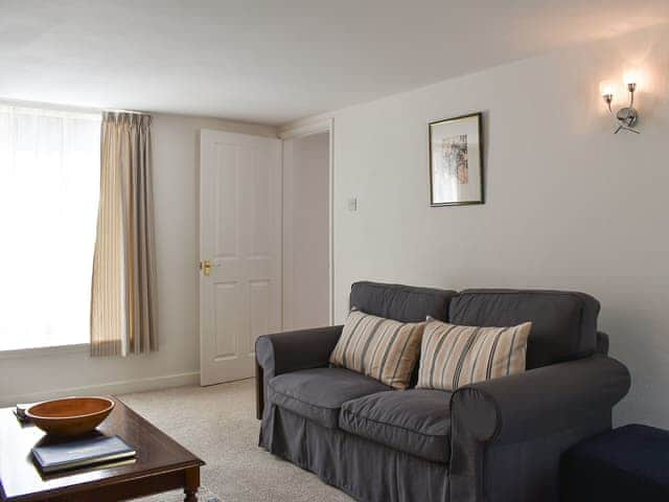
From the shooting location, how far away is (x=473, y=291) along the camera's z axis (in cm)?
338

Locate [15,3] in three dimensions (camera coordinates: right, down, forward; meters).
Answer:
(-1.39, -1.07, 2.69)

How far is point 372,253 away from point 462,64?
1.60 meters

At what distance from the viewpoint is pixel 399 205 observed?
4445 millimetres

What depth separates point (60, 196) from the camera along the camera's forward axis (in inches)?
187

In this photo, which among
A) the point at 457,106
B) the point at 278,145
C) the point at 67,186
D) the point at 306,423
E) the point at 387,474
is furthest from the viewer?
the point at 278,145

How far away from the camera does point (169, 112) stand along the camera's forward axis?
511 centimetres

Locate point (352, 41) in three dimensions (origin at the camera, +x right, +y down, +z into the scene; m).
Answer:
(0.10, -1.10, 3.23)

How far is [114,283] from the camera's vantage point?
4.94 m

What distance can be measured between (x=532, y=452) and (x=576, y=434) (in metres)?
0.31

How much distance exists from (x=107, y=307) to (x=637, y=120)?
12.9 feet

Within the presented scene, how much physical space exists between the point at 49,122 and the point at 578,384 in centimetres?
412

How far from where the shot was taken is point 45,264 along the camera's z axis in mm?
4699

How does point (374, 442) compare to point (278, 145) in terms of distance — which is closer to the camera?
point (374, 442)

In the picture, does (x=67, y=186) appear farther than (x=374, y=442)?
Yes

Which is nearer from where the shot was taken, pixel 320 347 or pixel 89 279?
pixel 320 347

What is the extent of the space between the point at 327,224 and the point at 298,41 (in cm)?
298

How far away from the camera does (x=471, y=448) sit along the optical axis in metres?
2.31

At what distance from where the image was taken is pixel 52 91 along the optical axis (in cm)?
432

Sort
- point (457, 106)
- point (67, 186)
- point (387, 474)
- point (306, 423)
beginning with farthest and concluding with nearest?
1. point (67, 186)
2. point (457, 106)
3. point (306, 423)
4. point (387, 474)

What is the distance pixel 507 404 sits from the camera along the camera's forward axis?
229 cm

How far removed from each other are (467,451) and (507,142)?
79.3 inches

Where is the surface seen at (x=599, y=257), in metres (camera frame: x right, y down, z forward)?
(1.37, 0.04, 3.21)
